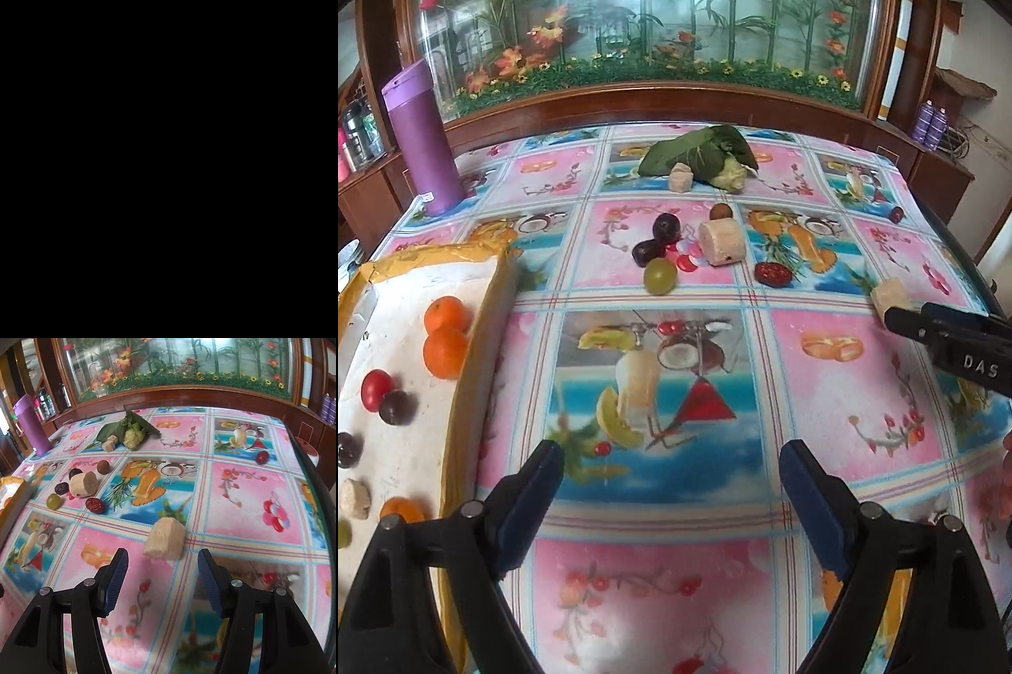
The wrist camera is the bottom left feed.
Input: Is the pale chunk at (165, 542) small enough across to fit a 50 mm opening? Return a boolean.
Output: True
Input: Tell me the distance from the viewpoint to the pale chunk at (165, 542).
Output: Roughly 127 mm from the viewpoint.
